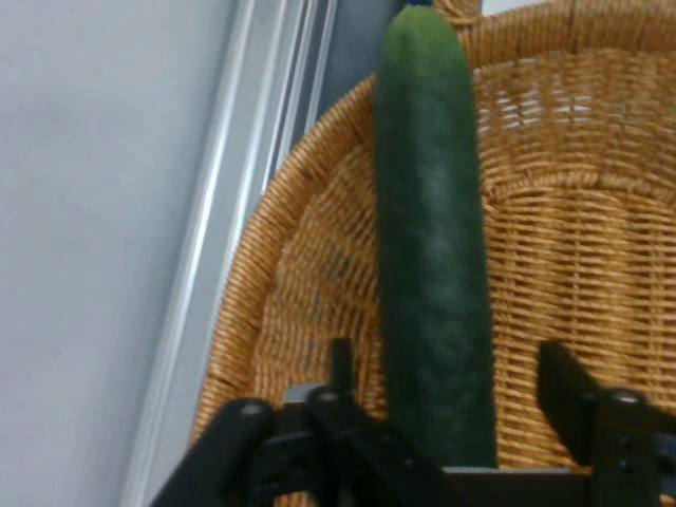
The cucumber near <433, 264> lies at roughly 20.3 centimetres from the camera.
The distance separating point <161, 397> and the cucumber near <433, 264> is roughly 28.1 centimetres.
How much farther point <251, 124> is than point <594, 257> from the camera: 18.8 centimetres.
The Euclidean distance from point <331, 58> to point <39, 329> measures 30.9 centimetres.
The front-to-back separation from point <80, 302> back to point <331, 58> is 13.8 centimetres.
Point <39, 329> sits 37.1 centimetres from the camera.
